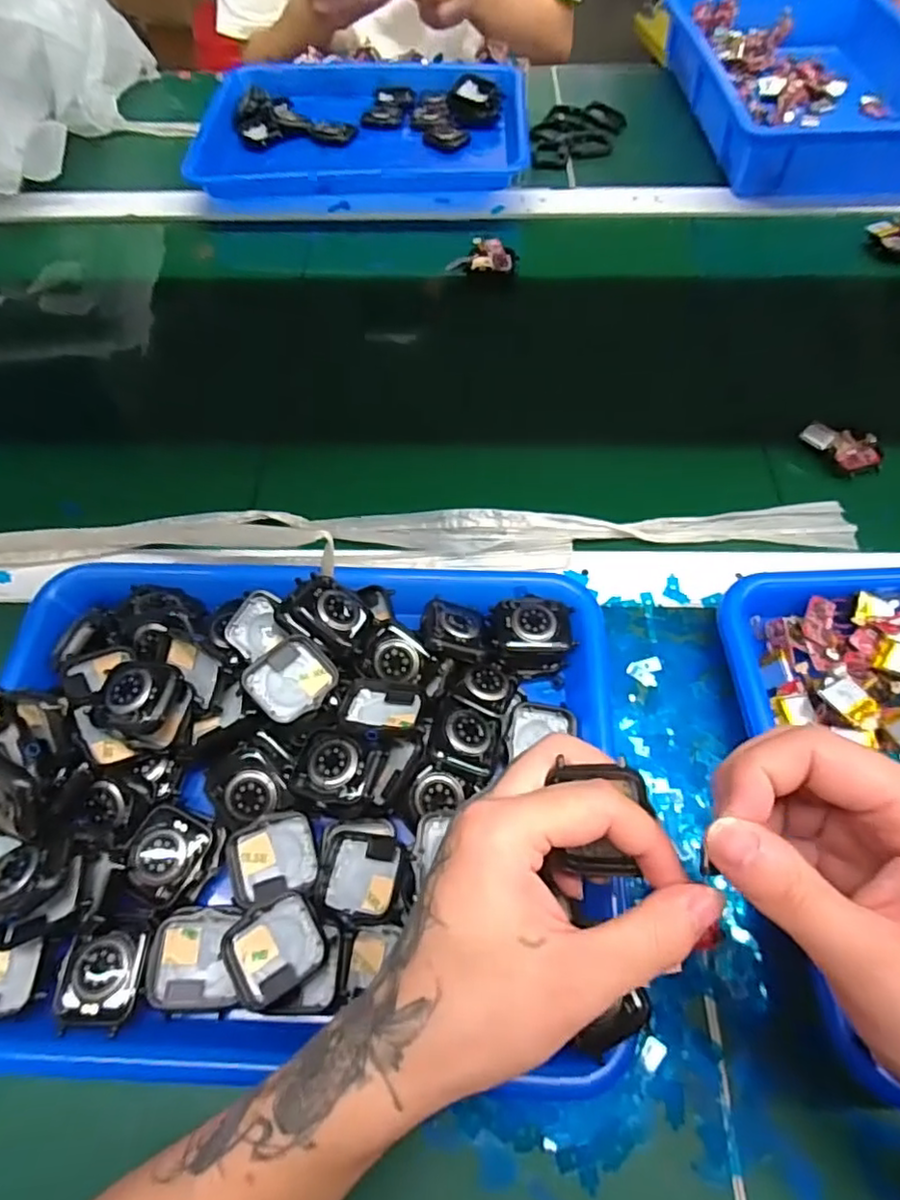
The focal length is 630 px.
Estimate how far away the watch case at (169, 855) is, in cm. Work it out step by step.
Endpoints: (192, 815), (148, 902)
Physical size: about 4.7 cm
Apparent size = sqrt((192 - 148)^2 + (902 - 815)^2) = 97 px
Distance = focal length * physical size / apparent size = 630 * 4.7 / 97 = 30.5 cm
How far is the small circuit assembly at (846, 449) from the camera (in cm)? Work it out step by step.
Endpoints: (799, 439), (883, 457)
Physical size: about 6.3 cm
Apparent size = sqrt((883 - 799)^2 + (457 - 439)^2) = 86 px
Distance = focal length * physical size / apparent size = 630 * 6.3 / 86 = 46.2 cm
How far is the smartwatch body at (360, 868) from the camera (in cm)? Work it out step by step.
Endpoints: (359, 828), (359, 921)
Physical size: about 4.5 cm
Apparent size = 921 - 828 = 93 px
Distance = focal length * physical size / apparent size = 630 * 4.5 / 93 = 30.5 cm
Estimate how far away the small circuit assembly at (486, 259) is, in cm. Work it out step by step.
Endpoints: (446, 268), (516, 269)
Physical size: about 6.4 cm
Apparent size = sqrt((516 - 446)^2 + (269 - 268)^2) = 70 px
Distance = focal length * physical size / apparent size = 630 * 6.4 / 70 = 57.6 cm
